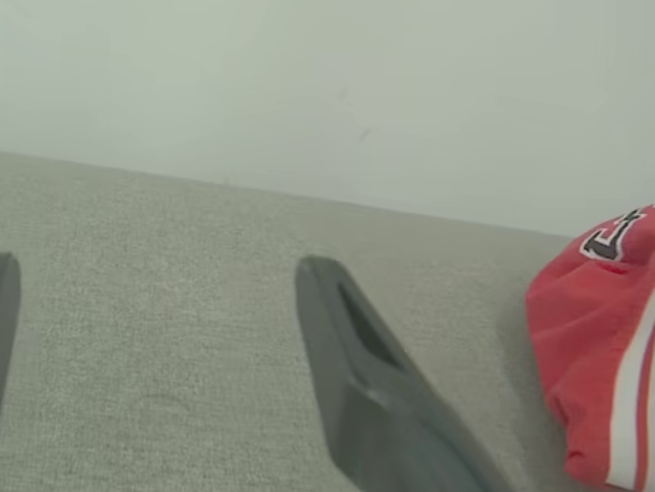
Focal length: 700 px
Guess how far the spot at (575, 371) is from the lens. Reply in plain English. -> Somewhere near 30.7 centimetres.
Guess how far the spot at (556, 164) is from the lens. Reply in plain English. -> Somewhere near 77.1 centimetres.
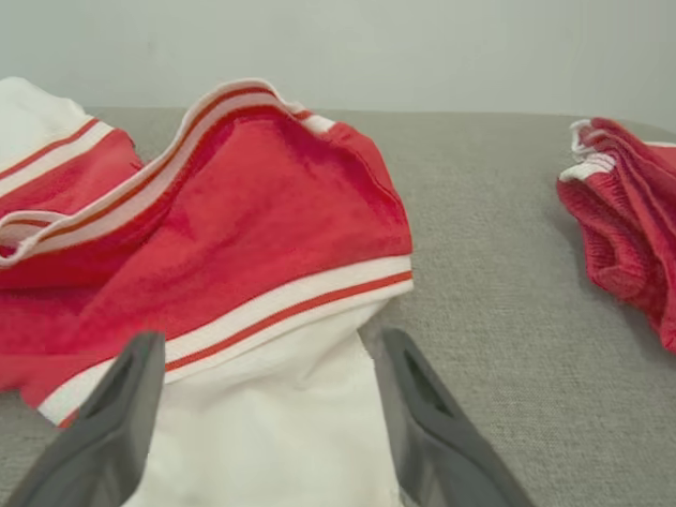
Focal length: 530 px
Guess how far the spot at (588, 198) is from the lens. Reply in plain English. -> Somewhere near 28.9 centimetres.
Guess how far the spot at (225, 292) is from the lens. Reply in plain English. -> Somewhere near 19.6 centimetres.
